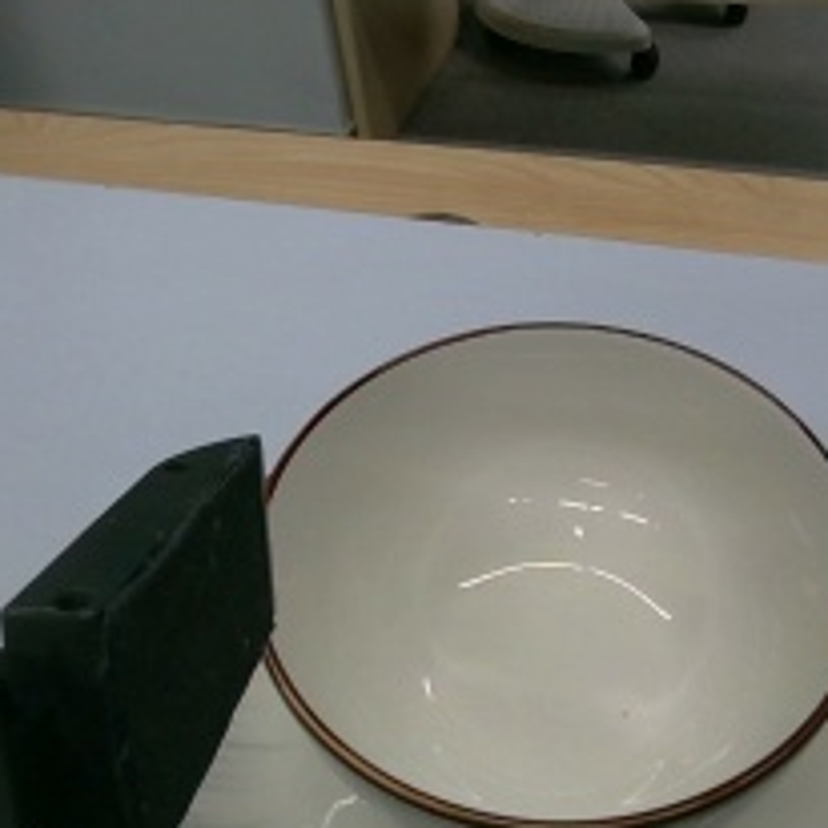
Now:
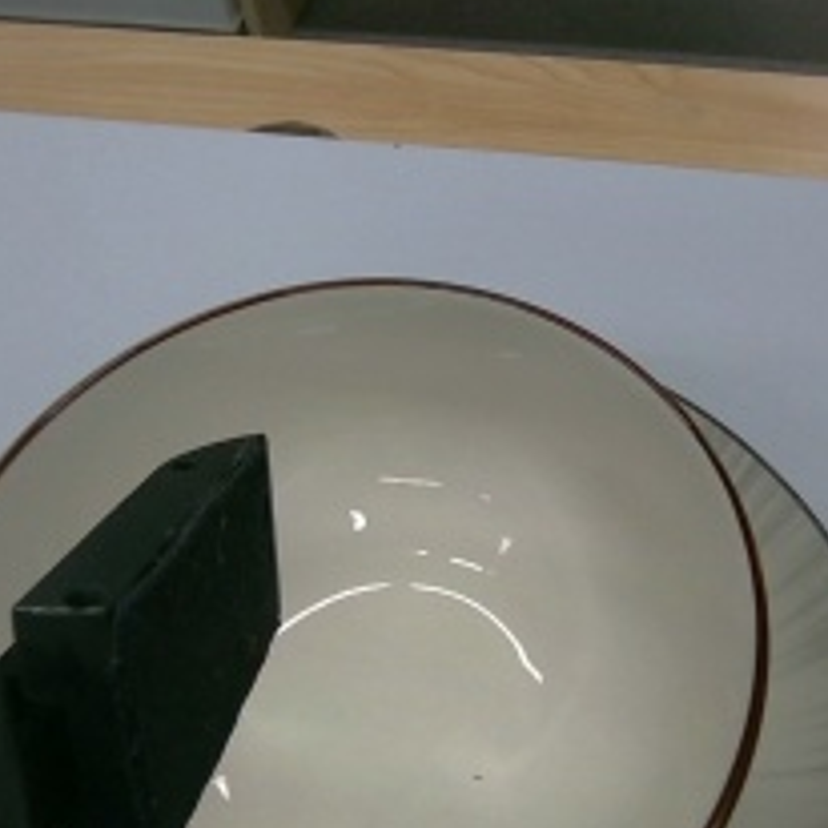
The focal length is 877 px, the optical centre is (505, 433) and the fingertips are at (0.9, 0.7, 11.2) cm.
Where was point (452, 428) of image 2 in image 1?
[614, 437]
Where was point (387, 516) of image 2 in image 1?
[551, 510]
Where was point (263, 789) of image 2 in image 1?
[455, 712]
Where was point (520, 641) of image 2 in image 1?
[663, 611]
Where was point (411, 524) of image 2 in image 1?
[570, 517]
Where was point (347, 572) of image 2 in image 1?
[514, 552]
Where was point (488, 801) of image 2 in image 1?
[633, 733]
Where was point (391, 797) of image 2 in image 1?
[556, 726]
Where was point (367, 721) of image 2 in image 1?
[535, 667]
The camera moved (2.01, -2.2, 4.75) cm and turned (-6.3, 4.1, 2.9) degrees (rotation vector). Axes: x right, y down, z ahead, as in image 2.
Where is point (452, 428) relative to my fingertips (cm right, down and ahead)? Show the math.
In image 1: (614, 437)
Lens distortion: small
Without the rotation = (614, 437) rotated by (6.3, -4.1, -2.9) degrees = (549, 337)
Disparity in x = 549 − 452 = 97 px
Pixels from centre = 549 − 505 = 44 px
Depth = (focal length × move right − pixels from centre × move ahead) / disparity = (877 × 2.01 − 44 × 4.75) / 97 = (1762.77 − 209) / 97 = 1553.77 / 97 = 16.0 cm
Right of the camera = (x − centre x) × depth / focal length = (452 − 505) × 16.0 / 877 = -1.0 cm
Down from the camera = (y − centre y) × depth / focal length = (428 − 433) × 16.0 / 877 = -0.1 cm
From the fingertips = (right, down, depth) − fingertips = (-1.0, -0.1, 16.0) − (0.9, 0.7, 11.2) = (-1.9, -0.8, 4.8) cm
Between the fingers? no
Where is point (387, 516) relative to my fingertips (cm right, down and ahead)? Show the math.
In image 1: (551, 510)
Lens distortion: small
Without the rotation = (551, 510) rotated by (6.3, -4.1, -2.9) degrees = (489, 413)
Disparity in y = 413 − 516 = -103 px
Pixels from centre = 413 − 433 = -20 px
Depth = (focal length × move down − pixels from centre × move ahead) / disparity = (877 × (-2.2) − (-20) × 4.75) / (-103) = (-1929.4 − (-95)) / (-103) = -1834.4 / (-103) = 17.8 cm
Right of the camera = (x − centre x) × depth / focal length = (387 − 505) × 17.8 / 877 = -2.4 cm
Down from the camera = (y − centre y) × depth / focal length = (516 − 433) × 17.8 / 877 = 1.7 cm
From the fingertips = (right, down, depth) − fingertips = (-2.4, 1.7, 17.8) − (0.9, 0.7, 11.2) = (-3.3, 1.0, 6.6) cm
Between the fingers? no
